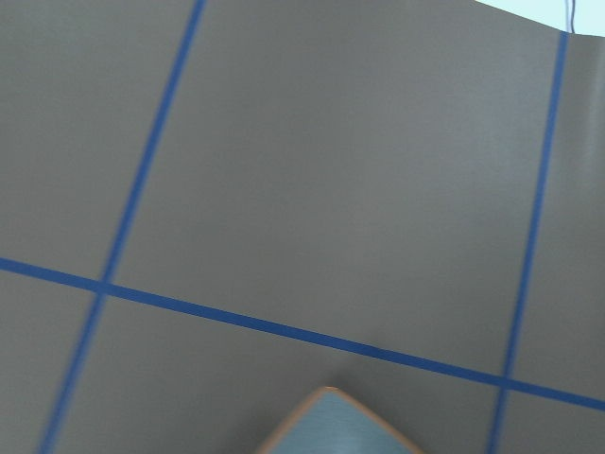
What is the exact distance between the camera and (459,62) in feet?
1.583

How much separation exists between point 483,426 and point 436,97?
34.0 centimetres

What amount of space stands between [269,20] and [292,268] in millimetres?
260

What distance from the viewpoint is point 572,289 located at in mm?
464

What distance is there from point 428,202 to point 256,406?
0.262 metres

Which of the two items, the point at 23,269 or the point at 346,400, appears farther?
the point at 23,269

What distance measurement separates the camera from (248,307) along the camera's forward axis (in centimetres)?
41.6

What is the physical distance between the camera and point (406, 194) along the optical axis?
45.3 cm

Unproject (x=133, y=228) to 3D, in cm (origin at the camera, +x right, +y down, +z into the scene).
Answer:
(-15.8, 0.0, 41.1)

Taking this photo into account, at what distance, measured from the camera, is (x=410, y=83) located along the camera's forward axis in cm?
47.1

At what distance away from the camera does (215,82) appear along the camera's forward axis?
441 mm

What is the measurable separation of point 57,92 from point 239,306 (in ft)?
0.883

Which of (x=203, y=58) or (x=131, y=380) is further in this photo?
(x=203, y=58)

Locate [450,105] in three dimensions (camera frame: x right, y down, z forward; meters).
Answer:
(0.160, -0.133, 0.474)

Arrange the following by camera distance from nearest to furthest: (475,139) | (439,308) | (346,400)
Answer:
1. (346,400)
2. (439,308)
3. (475,139)

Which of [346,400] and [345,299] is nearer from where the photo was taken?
[346,400]

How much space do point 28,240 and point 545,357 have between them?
0.515 metres

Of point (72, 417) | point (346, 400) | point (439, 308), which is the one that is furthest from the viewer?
point (439, 308)

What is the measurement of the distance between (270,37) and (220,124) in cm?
10.9

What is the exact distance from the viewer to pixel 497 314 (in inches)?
17.67

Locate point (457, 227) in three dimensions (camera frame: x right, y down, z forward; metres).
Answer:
(0.160, -0.001, 0.456)

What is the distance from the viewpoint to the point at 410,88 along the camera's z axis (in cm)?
47.0

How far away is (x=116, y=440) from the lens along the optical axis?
0.385 m
